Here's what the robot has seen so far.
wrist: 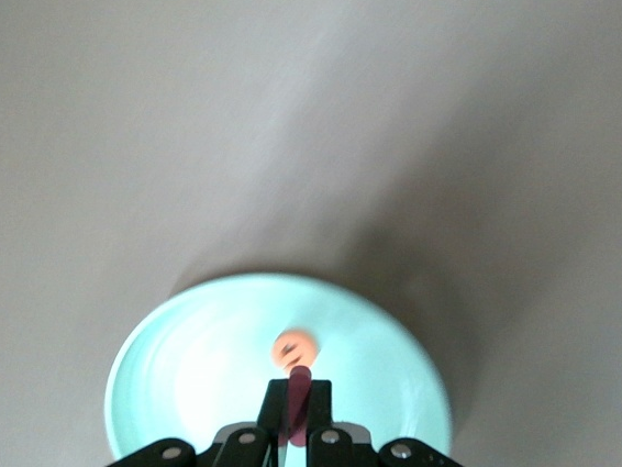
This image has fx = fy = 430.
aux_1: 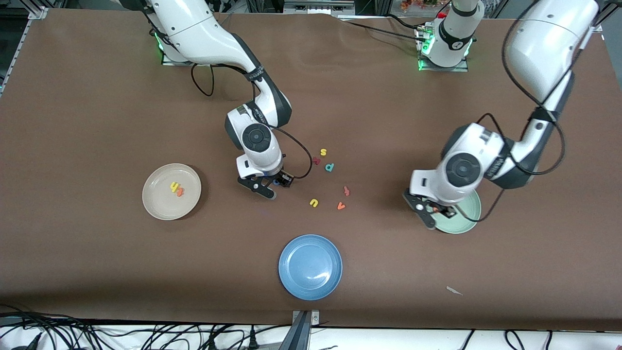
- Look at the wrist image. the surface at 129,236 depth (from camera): 0.242 meters
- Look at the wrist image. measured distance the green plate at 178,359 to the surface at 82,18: 0.186 meters
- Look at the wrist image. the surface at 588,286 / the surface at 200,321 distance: 0.215 meters
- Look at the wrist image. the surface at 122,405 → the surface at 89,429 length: 0.056 meters
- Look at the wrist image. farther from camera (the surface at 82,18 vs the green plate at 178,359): the green plate at 178,359
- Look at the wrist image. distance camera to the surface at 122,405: 0.247 meters
